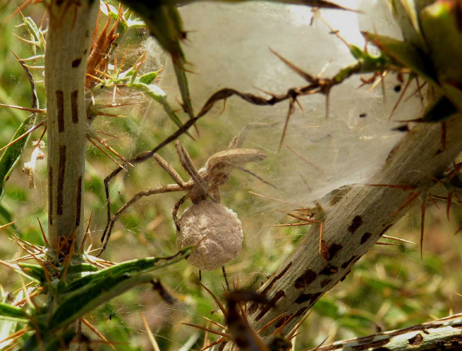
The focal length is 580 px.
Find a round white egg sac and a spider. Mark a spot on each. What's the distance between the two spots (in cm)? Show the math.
Round white egg sac: pixel (214, 233), depth ≈ 9.0 cm
Spider: pixel (199, 178), depth ≈ 9.5 cm
Offset in the image plane ≈ 0.9 cm
Depth offset = 9.5 - 9.0 = 0.5 cm
Total distance = sqrt(offset in the image plane^2 + depth offset^2) = sqrt(0.9^2 + 0.5^2) = 1.0 cm
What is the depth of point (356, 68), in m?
0.07
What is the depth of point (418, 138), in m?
0.08
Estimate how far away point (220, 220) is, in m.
0.09
